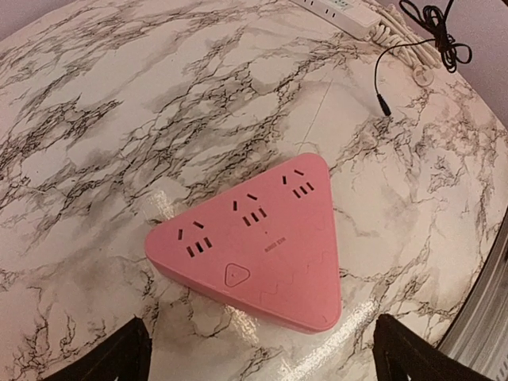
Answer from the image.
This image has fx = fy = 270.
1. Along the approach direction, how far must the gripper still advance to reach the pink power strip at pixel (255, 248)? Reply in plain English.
Around 76 mm to go.
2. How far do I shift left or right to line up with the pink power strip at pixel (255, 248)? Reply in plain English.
It comes to 4 mm to the left.
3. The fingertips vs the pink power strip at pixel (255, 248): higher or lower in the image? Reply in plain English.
The fingertips are lower in the image.
